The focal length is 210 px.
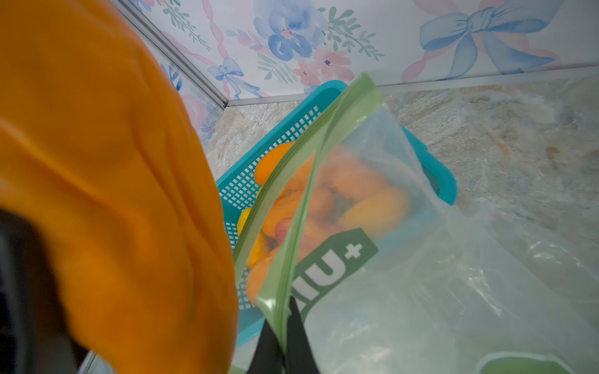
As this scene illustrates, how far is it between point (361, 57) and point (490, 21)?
0.181 meters

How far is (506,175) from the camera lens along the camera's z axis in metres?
0.278

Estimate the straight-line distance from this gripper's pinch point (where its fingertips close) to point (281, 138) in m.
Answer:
0.331

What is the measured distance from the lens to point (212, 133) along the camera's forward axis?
77.8 centimetres

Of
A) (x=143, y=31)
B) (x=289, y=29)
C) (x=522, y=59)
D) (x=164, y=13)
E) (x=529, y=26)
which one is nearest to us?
(x=529, y=26)

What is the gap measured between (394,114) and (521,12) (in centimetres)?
17.7

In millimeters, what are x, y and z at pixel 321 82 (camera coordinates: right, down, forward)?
(83, -234, 500)

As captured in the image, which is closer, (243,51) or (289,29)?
(289,29)

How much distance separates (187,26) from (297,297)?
62.6 cm

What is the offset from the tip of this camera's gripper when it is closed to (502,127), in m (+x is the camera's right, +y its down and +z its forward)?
(0.310, -0.131, 0.205)

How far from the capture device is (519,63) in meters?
0.315

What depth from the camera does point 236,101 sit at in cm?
72.9

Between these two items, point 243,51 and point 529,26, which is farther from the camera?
point 243,51

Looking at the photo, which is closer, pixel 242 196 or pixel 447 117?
pixel 447 117

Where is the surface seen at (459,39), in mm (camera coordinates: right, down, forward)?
(263, -210, 318)

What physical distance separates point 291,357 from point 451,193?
0.755 ft

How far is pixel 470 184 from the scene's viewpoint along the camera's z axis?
0.294m

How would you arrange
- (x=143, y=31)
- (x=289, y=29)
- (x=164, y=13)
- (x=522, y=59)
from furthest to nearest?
(x=143, y=31) → (x=164, y=13) → (x=289, y=29) → (x=522, y=59)

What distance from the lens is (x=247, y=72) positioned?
57.6cm

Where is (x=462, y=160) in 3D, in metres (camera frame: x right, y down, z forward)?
(0.261, -0.036, 0.310)

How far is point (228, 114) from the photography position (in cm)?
70.6

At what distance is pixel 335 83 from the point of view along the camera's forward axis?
1.138 ft

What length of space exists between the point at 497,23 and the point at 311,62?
0.970 ft

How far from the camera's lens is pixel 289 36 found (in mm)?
428

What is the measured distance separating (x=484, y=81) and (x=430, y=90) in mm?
72

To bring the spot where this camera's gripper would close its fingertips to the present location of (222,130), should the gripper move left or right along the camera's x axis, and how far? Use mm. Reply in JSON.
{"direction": "left", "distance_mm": 209}
